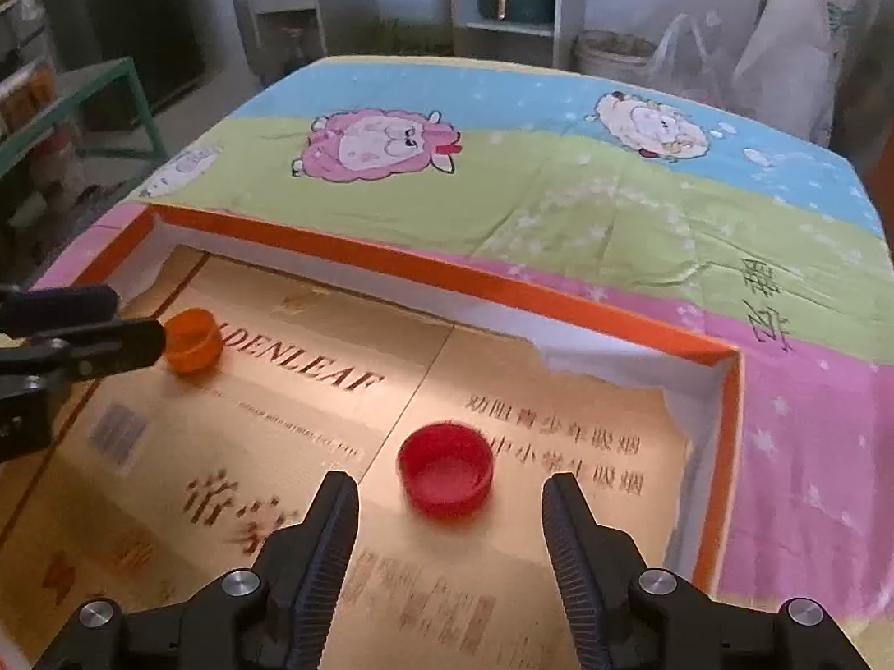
**If this photo were mirrored by mistake, on which side of the orange cap near <195, 339> would the red bottle cap near <444, 470> appear, left or right?**
left

**Rejecting the object shown higher in the frame, which of the orange cap near <195, 339> or the red bottle cap near <444, 470> would be chosen?**
the red bottle cap

**Suppose another picture is butted against this photo's left edge. Is the orange cap near <195, 339> nearer that shared border than the opposite edge?**
yes

